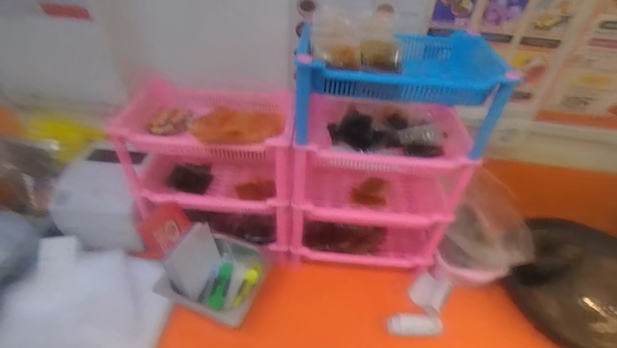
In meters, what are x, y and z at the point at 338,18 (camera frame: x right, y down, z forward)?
(0.048, -0.251, 0.537)

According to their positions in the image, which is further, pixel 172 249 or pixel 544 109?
pixel 544 109

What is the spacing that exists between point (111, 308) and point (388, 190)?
0.578 meters

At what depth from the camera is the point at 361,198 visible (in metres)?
0.685

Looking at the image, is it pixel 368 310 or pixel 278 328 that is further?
pixel 368 310

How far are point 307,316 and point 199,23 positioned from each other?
0.657 m

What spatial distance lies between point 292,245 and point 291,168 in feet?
0.664

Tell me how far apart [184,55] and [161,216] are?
34.6cm

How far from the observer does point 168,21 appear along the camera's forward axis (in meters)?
0.629

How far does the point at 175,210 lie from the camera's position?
577 millimetres

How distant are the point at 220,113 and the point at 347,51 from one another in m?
0.272

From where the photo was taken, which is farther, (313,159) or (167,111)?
(167,111)

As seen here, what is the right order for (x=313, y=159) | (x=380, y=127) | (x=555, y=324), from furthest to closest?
1. (x=555, y=324)
2. (x=380, y=127)
3. (x=313, y=159)

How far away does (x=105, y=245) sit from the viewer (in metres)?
0.674

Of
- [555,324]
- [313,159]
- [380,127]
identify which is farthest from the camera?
[555,324]

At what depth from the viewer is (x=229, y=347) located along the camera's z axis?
0.600 metres

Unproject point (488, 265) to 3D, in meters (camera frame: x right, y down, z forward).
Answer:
(0.353, 0.180, 0.651)

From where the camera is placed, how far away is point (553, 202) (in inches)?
32.62

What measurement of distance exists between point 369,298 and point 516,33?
61.8 centimetres

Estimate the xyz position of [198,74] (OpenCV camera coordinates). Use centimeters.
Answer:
(-24.0, -21.6, 72.6)

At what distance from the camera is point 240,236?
29.09 inches

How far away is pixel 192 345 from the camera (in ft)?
1.902

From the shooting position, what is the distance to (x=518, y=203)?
0.847 m
